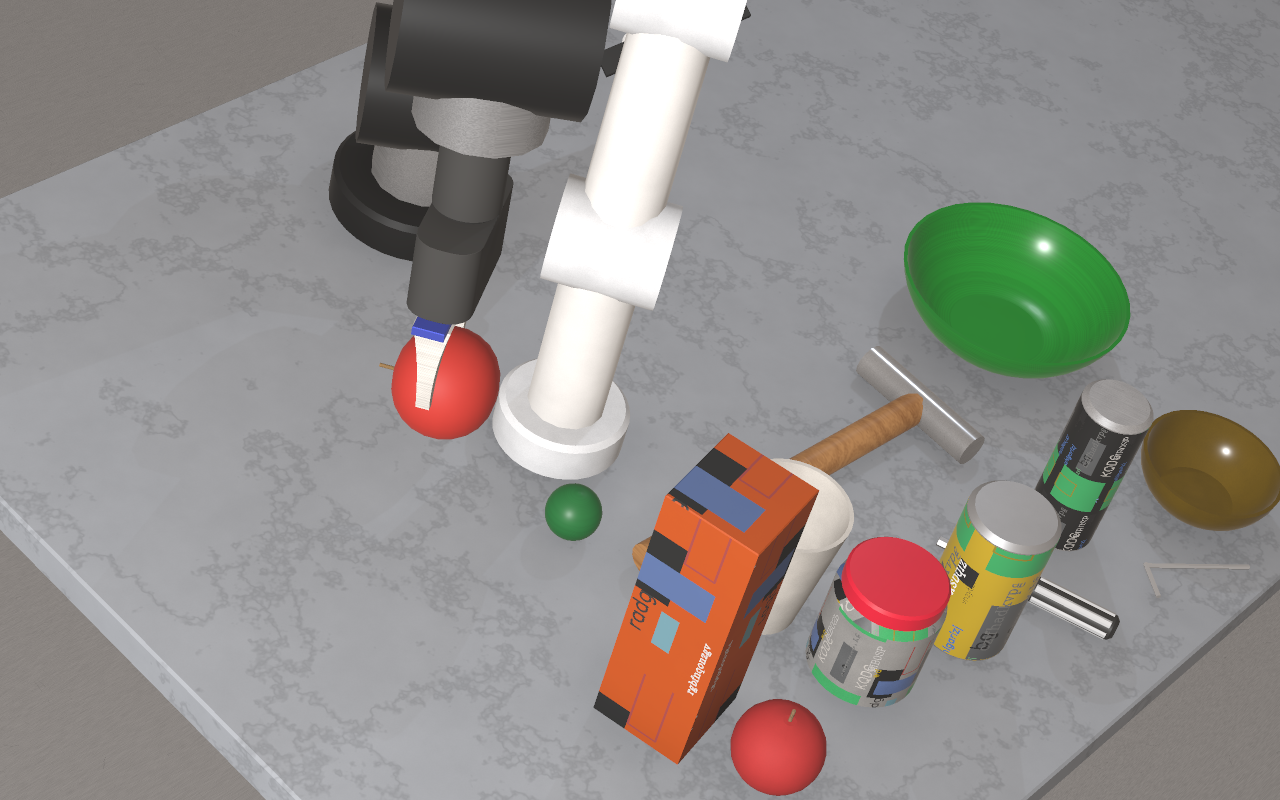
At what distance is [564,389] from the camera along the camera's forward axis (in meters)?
1.73

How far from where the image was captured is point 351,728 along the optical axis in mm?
1574

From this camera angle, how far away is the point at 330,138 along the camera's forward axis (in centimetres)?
197.1

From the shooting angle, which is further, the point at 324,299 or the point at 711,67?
the point at 711,67

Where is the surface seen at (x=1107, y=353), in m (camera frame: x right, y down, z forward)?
(0.375, -0.037, 1.998)

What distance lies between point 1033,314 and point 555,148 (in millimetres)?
409

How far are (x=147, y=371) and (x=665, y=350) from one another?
38.9 cm

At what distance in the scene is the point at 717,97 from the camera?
6.957ft

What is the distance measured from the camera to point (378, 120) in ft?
5.94

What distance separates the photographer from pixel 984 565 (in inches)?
65.46

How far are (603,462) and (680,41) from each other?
33.6 cm

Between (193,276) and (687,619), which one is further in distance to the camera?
(193,276)

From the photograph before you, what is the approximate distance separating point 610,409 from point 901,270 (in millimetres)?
350

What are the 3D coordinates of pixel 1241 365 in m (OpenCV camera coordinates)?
(0.489, -0.028, 2.025)

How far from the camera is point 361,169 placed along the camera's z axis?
189.9 centimetres

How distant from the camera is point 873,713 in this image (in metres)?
1.68

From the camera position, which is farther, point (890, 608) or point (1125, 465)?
point (1125, 465)
